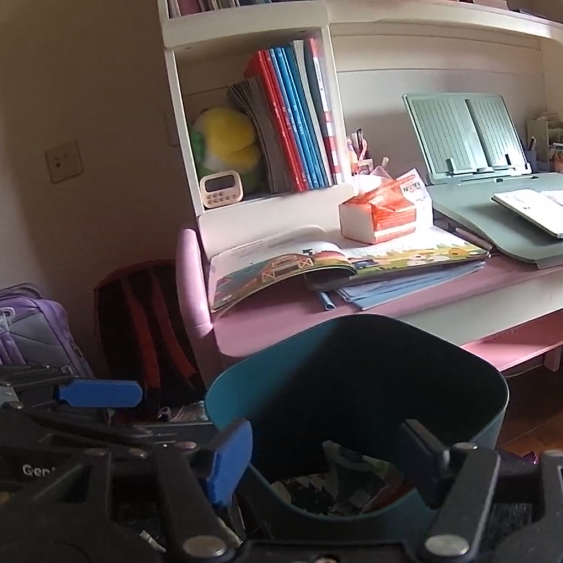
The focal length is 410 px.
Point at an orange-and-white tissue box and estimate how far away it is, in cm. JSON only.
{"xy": [380, 214], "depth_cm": 60.3}
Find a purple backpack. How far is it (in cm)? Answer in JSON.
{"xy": [12, 326], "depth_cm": 67.9}
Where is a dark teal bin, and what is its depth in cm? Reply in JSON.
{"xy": [349, 379], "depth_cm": 48.2}
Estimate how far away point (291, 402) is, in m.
0.46
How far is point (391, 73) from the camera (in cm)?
88.3
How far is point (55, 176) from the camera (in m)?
0.76
